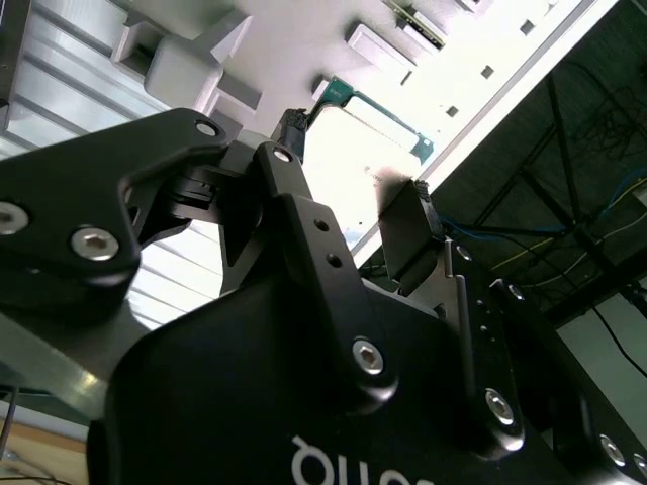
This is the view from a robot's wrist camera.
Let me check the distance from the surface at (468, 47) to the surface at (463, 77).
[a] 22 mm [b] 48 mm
[a]
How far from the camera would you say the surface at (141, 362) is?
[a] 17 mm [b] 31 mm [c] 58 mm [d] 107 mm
[c]
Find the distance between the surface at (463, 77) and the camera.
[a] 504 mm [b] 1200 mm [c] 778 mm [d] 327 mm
[d]
